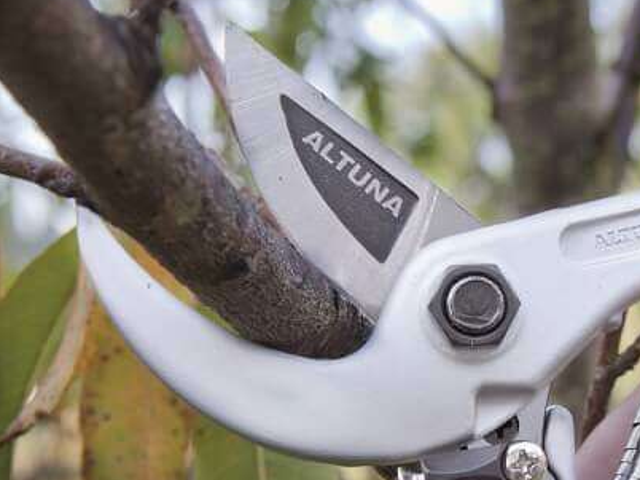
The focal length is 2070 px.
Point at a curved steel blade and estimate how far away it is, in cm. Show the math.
Pixel: (331, 176)
Edge pixels: (226, 29), (405, 262)
Apparent size = sqrt((405 - 226)^2 + (262 - 29)^2) = 294 px
Real size ≈ 4.9 cm
Distance = focal length * real size / apparent size = 2070 * 4.9 / 294 = 34.5 cm
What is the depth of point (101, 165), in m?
0.257
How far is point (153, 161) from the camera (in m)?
0.262
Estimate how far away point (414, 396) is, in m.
0.340
